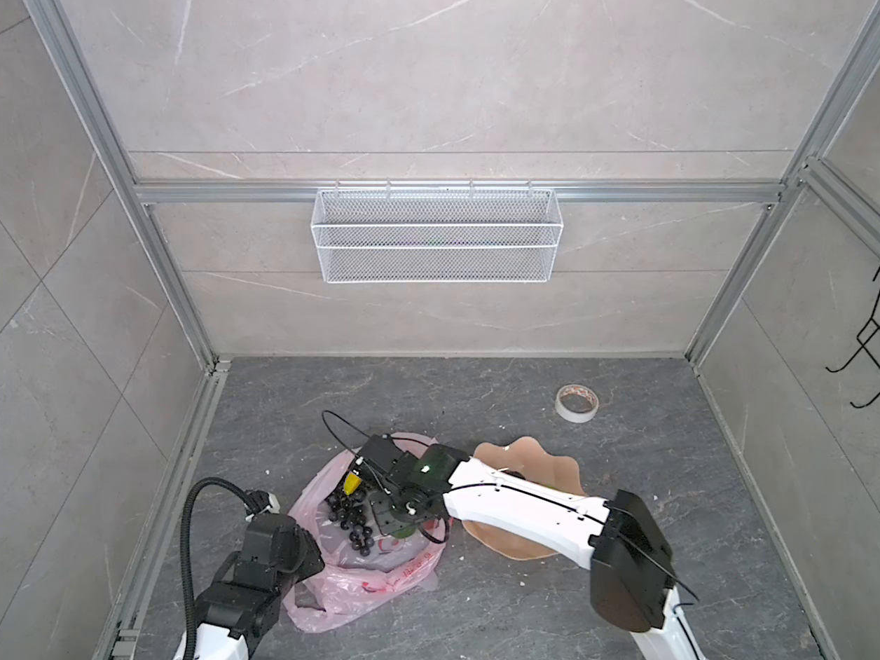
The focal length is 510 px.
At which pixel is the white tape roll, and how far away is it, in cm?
(562, 413), 110.8 cm
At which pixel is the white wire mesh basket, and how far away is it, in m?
(358, 245), 0.894 m
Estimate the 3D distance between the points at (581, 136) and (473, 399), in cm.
55.1
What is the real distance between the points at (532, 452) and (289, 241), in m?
0.640
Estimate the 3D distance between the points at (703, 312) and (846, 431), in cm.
41.6
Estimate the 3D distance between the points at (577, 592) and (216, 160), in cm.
98.2
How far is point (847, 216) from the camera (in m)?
0.795
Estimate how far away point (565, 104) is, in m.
0.831
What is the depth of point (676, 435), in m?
1.096
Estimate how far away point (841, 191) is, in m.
0.811
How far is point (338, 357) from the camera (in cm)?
123.5
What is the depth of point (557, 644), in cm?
82.6
